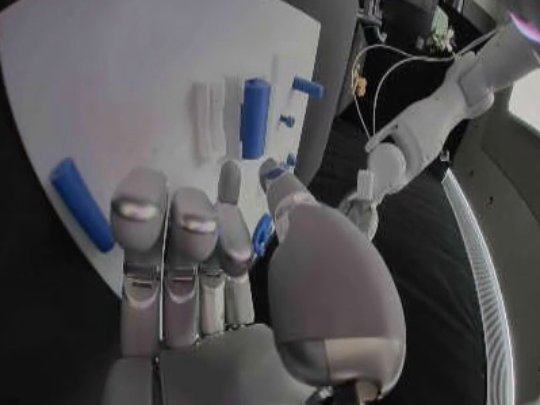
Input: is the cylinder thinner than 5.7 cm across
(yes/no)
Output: yes
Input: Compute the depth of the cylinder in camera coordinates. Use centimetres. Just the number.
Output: 15.0
